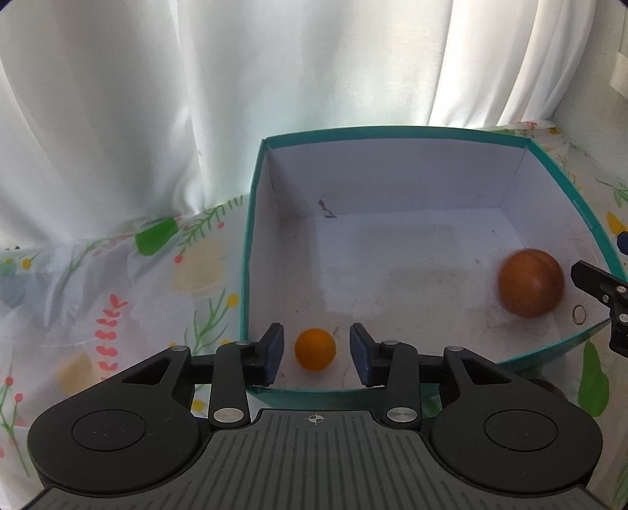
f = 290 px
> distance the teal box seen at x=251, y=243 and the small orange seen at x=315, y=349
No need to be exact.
approx. 90 millimeters
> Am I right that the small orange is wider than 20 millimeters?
yes
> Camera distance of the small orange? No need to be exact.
approx. 207 millimeters
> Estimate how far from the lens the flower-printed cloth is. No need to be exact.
approx. 280 millimeters
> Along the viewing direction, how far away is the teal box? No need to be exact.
approx. 180 millimeters
